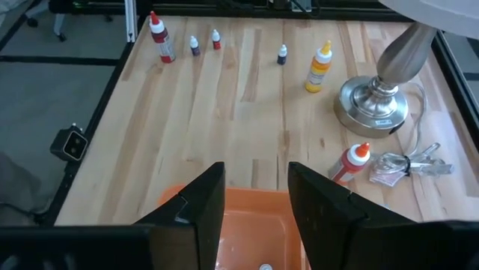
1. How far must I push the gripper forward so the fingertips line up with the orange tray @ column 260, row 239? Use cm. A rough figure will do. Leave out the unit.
20
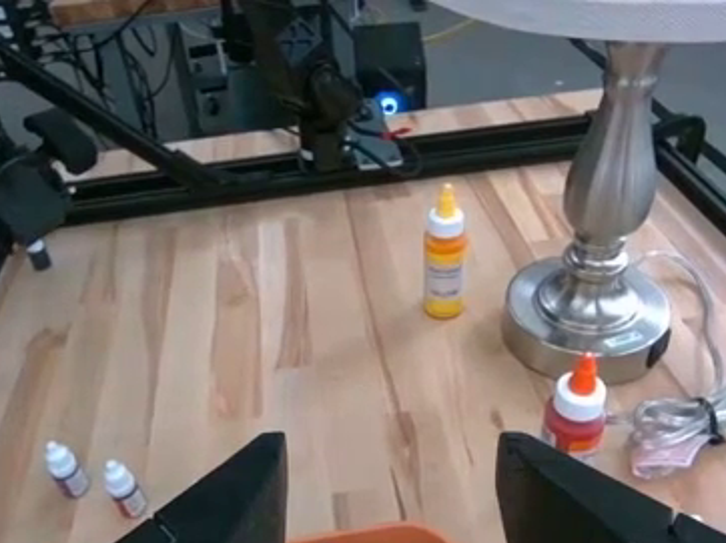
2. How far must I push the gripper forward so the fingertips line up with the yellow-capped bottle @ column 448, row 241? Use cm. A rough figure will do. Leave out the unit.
42
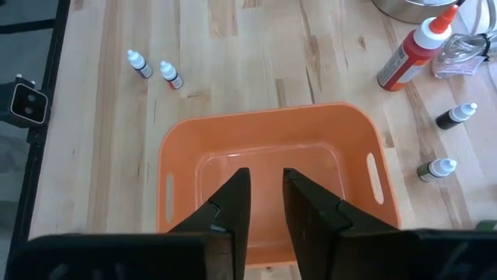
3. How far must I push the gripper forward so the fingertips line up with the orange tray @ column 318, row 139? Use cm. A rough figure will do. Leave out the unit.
18
